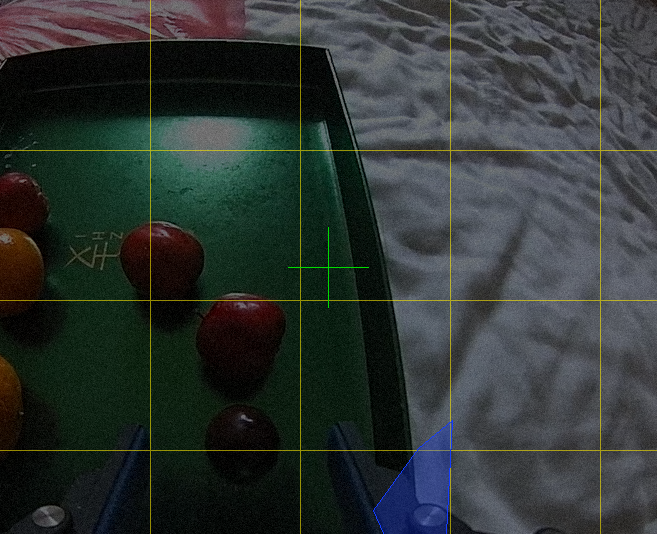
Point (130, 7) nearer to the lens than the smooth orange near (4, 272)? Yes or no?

No

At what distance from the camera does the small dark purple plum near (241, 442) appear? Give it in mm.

135 mm

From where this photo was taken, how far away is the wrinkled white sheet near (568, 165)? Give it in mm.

312 mm

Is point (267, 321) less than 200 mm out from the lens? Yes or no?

Yes

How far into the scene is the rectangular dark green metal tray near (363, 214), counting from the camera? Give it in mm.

198 mm

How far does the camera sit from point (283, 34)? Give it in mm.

302 mm

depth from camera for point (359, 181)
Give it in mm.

202 mm

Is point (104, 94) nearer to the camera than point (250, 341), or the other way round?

Point (250, 341)

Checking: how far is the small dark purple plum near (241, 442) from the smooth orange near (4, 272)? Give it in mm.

114 mm

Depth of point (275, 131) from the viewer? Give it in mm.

250 mm

